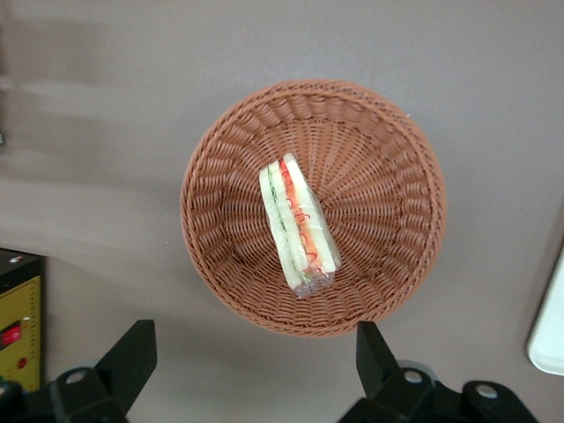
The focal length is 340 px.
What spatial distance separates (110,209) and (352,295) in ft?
1.102

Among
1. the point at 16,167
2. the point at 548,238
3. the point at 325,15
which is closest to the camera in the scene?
the point at 325,15

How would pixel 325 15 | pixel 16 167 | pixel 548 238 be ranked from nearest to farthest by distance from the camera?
pixel 325 15
pixel 548 238
pixel 16 167

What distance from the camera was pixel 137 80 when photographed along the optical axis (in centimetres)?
41.4

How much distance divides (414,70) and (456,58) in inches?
1.87

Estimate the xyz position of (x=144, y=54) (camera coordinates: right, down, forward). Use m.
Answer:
(-0.168, -0.194, 0.407)

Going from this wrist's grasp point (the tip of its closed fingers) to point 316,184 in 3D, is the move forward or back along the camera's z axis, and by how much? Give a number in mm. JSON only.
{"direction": "forward", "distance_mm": 241}

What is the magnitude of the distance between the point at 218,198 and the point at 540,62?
39.8 centimetres

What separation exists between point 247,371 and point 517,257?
0.394m

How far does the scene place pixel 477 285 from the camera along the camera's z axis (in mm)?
440

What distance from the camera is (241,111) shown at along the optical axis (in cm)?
35.5

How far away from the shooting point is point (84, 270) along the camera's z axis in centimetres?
47.5

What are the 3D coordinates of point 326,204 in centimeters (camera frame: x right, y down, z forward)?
(5.1, -1.3, 41.1)

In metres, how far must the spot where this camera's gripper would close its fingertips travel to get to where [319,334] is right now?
0.269

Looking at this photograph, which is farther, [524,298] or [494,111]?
[524,298]

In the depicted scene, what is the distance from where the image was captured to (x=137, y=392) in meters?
0.131

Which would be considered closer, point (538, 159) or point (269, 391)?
point (538, 159)

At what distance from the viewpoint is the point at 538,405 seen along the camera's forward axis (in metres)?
0.471

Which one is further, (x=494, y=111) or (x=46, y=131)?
(x=46, y=131)

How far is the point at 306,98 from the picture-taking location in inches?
14.21

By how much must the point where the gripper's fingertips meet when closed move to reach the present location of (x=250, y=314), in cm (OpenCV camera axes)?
(-2.8, 6.5, 24.6)

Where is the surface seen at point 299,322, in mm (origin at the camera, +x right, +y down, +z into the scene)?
(18, 130, 418)

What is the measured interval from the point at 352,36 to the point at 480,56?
0.146 m

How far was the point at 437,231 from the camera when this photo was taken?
1.212ft

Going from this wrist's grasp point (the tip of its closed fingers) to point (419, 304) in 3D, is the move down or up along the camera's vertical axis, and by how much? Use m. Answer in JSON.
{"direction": "down", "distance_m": 0.065}

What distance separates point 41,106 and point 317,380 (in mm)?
519

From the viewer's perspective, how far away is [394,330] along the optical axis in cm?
46.2
